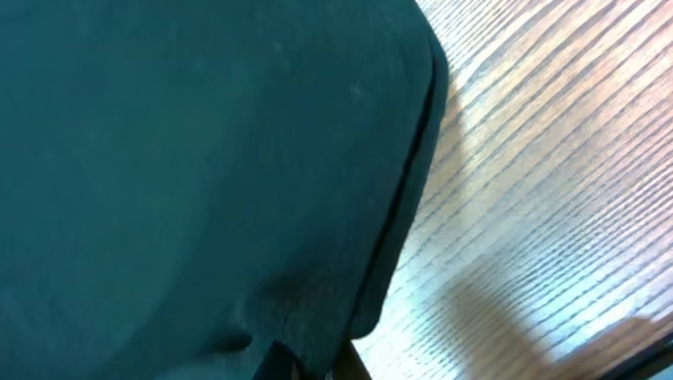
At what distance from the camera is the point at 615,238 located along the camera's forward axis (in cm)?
26.7

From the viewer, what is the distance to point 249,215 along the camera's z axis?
279 mm

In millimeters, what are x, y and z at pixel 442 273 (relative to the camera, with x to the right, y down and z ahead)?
(69, 55, 286)

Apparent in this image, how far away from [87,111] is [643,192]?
0.363 metres

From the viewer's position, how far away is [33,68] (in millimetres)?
297

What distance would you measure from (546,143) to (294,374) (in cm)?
24.4

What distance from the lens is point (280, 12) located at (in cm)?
26.5

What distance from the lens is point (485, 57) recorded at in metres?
0.266

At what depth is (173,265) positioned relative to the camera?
295 mm

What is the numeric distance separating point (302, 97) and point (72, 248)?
21.2 cm

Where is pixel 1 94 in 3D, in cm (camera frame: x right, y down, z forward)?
(-25.0, -7.1, 30.3)

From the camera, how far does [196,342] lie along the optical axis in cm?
29.7

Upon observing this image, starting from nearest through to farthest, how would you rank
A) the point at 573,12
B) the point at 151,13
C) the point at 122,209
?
1. the point at 573,12
2. the point at 151,13
3. the point at 122,209

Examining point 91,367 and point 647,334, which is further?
point 91,367

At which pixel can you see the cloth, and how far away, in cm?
(128,158), 29.3 cm

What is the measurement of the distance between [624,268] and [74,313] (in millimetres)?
383

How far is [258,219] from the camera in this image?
0.913ft

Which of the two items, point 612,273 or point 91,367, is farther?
point 91,367
